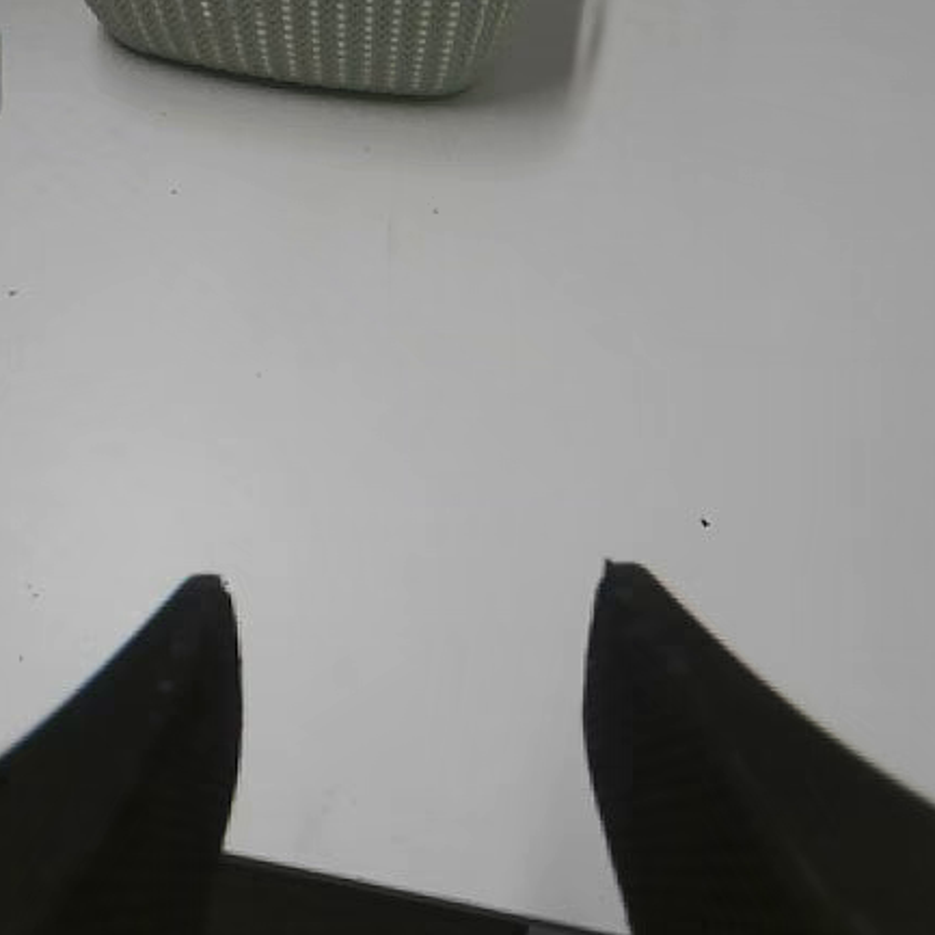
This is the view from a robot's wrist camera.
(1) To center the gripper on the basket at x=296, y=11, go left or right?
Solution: Left.
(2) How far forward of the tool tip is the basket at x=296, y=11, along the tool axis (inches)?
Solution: Approx. 13.4 inches.
